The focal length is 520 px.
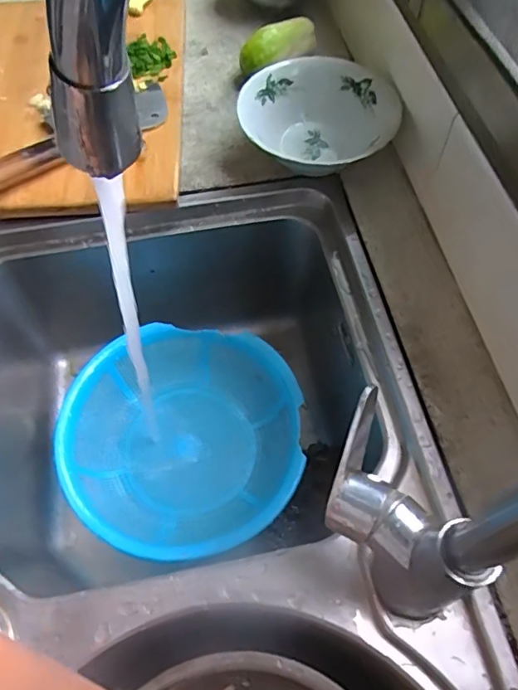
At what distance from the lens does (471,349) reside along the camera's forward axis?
46.4 centimetres

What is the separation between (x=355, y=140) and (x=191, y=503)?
46.2 cm

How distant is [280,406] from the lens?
0.627m

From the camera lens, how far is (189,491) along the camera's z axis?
616mm

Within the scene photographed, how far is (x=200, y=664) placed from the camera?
1.497ft

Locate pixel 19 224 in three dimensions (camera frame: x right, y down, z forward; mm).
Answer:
(-254, -128, 549)

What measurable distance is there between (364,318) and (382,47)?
38.0 centimetres

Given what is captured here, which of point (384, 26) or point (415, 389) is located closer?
point (415, 389)

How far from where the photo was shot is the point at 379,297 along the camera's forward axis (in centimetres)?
49.4

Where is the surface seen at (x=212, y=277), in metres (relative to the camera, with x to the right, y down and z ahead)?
(-0.057, -0.084, 0.638)

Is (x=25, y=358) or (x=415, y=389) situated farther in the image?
(x=25, y=358)

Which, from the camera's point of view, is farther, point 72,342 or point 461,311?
point 72,342

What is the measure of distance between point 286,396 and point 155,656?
0.290 meters

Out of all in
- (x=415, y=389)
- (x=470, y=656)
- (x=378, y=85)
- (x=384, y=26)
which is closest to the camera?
(x=470, y=656)

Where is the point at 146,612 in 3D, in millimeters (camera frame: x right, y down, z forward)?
(-83, 197, 381)

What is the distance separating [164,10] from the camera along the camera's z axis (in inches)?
28.00

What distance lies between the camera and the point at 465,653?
1.173ft

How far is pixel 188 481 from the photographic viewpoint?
2.032 ft

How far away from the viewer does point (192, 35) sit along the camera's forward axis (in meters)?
0.706

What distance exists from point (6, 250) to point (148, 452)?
0.280 metres

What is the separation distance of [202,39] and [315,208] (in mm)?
339

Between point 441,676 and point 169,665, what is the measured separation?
0.766 feet

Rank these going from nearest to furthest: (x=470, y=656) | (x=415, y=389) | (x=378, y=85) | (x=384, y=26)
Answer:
(x=470, y=656), (x=415, y=389), (x=378, y=85), (x=384, y=26)
